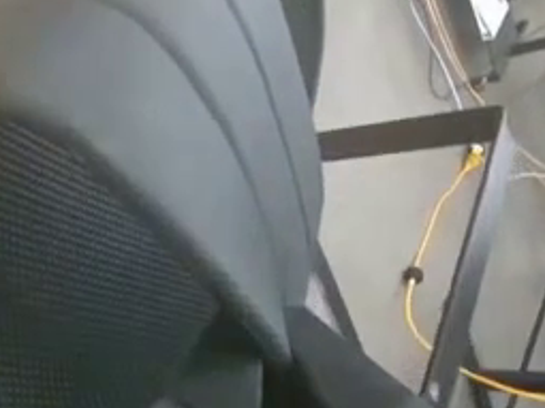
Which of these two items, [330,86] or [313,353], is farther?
[330,86]

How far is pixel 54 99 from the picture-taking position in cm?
7.7

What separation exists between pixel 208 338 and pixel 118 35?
41 mm

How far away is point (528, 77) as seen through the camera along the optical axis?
10.007 feet

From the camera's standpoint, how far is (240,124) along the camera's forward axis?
103 mm

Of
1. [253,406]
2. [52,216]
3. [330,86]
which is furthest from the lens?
[330,86]

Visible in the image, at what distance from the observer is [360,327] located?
217.6 cm

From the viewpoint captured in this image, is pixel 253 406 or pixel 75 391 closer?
pixel 253 406

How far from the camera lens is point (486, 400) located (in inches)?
105.84

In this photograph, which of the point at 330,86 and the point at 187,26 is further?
the point at 330,86

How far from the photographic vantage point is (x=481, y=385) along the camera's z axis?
8.662ft

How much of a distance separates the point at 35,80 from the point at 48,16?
1.4 centimetres

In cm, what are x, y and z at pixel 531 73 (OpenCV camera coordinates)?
(108.8, -55.0, 308.0)

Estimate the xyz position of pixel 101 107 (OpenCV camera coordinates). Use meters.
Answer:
(-0.020, -0.011, 0.080)

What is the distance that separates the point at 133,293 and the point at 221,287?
6.0 centimetres

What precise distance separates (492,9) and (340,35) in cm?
89.2

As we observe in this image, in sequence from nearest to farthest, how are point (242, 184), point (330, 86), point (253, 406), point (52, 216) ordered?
point (253, 406) < point (242, 184) < point (52, 216) < point (330, 86)

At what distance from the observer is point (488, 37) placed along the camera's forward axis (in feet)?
8.426

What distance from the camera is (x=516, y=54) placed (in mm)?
2719

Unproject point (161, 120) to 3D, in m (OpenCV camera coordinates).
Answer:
(-0.014, -0.010, 0.088)

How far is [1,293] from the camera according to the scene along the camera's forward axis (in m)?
0.129

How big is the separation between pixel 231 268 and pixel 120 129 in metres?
0.022

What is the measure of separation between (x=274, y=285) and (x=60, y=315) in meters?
0.058
